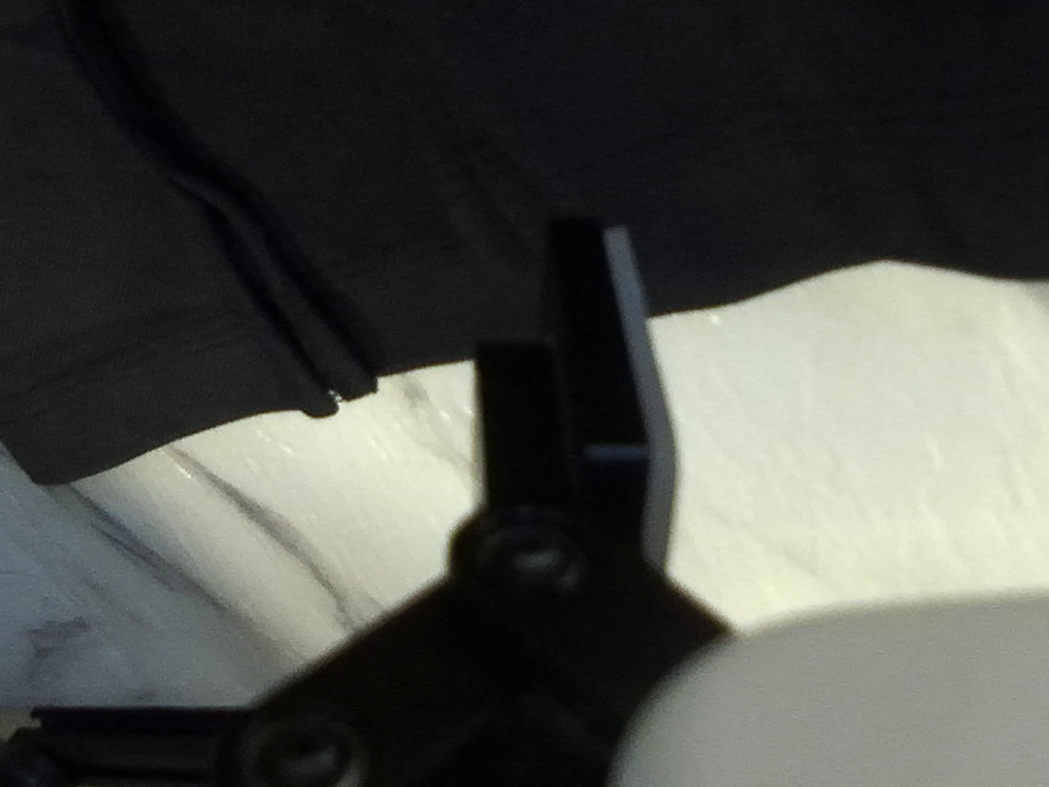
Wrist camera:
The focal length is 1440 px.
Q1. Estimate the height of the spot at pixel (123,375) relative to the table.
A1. 0.7 inches

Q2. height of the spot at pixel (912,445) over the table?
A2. 0.0 inches

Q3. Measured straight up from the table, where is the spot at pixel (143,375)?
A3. 0.7 inches

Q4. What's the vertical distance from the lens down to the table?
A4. 6.4 inches

